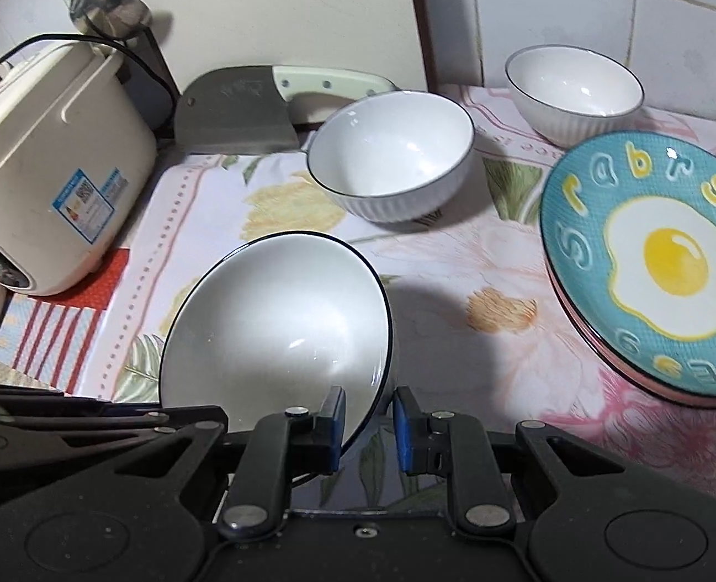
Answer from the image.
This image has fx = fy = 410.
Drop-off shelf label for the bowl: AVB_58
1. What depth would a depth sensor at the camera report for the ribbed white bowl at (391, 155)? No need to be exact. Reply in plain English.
317 mm.
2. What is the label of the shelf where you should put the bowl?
AVB_58
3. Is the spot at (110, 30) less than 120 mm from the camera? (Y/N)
N
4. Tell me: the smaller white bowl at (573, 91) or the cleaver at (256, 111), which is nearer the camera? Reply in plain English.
The smaller white bowl sits closer.
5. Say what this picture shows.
It shows a black gripper in front of white bowls, a cleaver, a plate with a fried-egg design and a cream appliance on a floral cloth.
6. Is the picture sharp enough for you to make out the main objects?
Yes, the main objects are reasonably clear and easy to make out.
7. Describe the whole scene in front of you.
A table covered with a floral cloth holds three white bowls with dark rims, with the nearest one tilted beside the black gripper jaws. A cleaver lies behind them near the wall, and a cream appliance with a blue label stands on the left. On the right is a teal plate decorated with a fried egg and letters.
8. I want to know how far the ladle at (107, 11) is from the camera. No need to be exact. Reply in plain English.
I'd say 270 mm.
